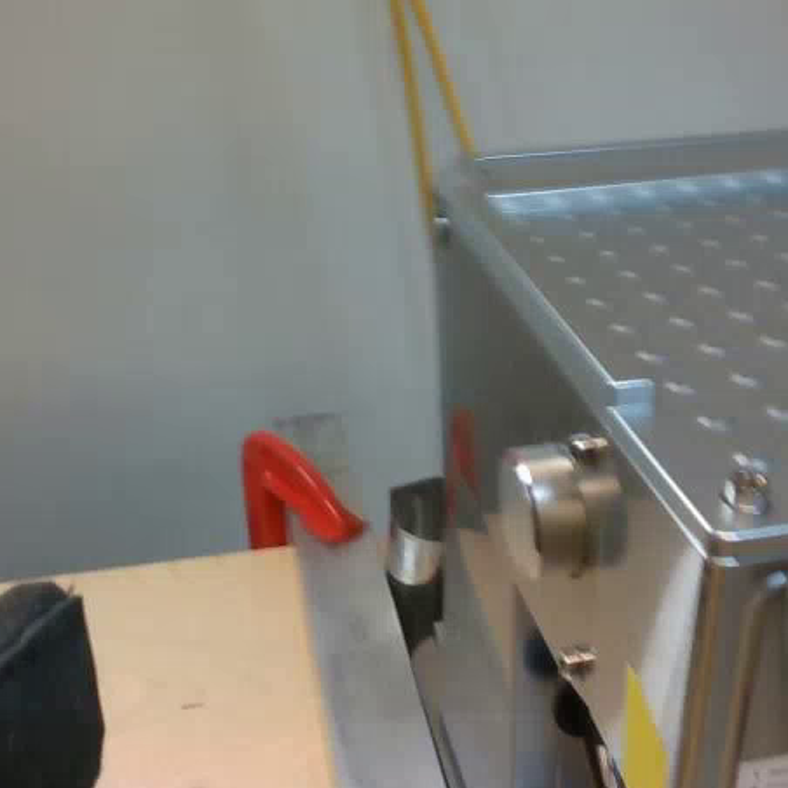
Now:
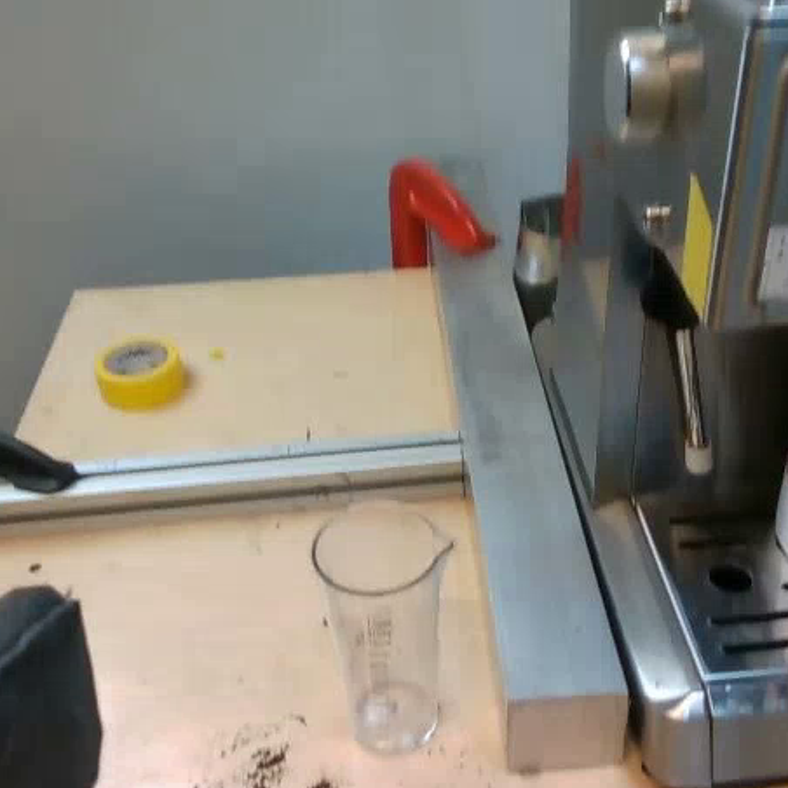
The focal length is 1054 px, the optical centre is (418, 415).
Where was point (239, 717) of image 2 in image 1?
out of view
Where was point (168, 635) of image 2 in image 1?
out of view
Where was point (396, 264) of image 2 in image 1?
[252, 544]
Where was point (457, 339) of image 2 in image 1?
[327, 667]
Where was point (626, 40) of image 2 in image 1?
[525, 465]
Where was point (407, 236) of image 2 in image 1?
[262, 512]
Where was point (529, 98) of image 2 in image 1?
[389, 346]
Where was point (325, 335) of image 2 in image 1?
[171, 647]
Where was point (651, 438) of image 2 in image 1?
out of view
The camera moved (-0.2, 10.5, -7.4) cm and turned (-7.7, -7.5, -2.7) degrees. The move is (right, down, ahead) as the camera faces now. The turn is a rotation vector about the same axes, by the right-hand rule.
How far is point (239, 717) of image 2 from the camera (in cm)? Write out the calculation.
Match in image 1: out of view, so can't triangulate
Depth by eye ≈ 49.6 cm
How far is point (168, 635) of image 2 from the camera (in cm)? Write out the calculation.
Match in image 1: out of view, so can't triangulate
Depth by eye ≈ 53.9 cm
